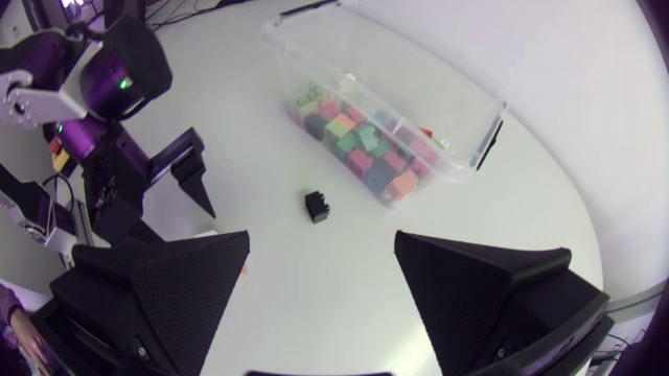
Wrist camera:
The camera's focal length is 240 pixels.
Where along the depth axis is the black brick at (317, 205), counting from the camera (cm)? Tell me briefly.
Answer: About 29.7 centimeters.
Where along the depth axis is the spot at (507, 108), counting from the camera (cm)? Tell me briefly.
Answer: About 21.2 centimeters.
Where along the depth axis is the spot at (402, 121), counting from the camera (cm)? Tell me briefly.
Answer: About 17.4 centimeters.
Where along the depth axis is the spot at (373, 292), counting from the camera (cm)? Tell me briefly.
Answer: About 27.8 centimeters.
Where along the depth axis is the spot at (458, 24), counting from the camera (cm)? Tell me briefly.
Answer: About 42.8 centimeters.
